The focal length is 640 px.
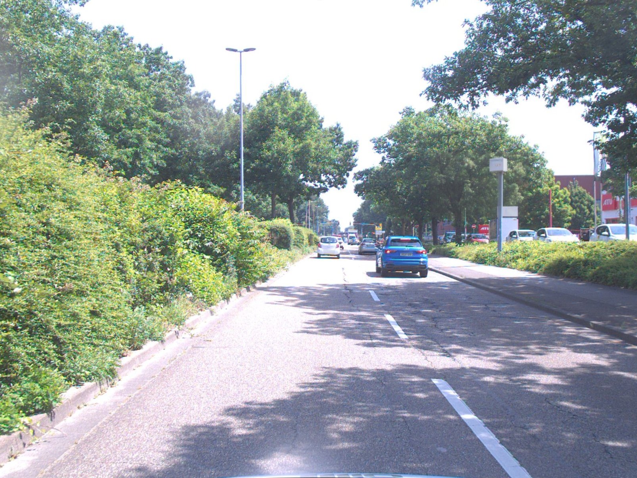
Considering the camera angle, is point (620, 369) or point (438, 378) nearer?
point (438, 378)

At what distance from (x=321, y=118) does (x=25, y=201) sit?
175ft

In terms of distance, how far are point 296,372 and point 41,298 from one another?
323 cm

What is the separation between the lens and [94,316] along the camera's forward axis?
6606 millimetres

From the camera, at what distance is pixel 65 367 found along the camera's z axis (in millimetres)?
5561

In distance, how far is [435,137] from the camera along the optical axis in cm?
4493

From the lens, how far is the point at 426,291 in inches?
736

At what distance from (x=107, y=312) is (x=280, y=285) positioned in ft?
44.0

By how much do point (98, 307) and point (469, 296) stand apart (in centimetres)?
1245

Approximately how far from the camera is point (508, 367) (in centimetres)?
786

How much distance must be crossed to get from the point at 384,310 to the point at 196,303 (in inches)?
158

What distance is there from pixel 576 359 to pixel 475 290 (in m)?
10.7

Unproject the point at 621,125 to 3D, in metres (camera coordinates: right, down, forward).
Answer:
(7.84, -2.81, 16.63)

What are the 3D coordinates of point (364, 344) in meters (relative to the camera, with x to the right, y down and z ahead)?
(0.67, 1.46, 9.37)

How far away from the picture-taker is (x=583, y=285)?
59.4 feet

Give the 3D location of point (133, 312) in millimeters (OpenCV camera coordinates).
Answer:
(-2236, 849, 7795)

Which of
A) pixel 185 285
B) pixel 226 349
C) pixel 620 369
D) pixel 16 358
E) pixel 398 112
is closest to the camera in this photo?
pixel 16 358

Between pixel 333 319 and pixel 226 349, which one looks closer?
pixel 226 349

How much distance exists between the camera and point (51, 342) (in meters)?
5.59

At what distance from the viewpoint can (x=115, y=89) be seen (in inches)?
1210

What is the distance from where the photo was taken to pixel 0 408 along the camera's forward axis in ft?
15.1

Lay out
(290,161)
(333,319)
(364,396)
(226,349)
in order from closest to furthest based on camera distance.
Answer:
(364,396)
(226,349)
(333,319)
(290,161)

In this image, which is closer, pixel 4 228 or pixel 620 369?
pixel 4 228
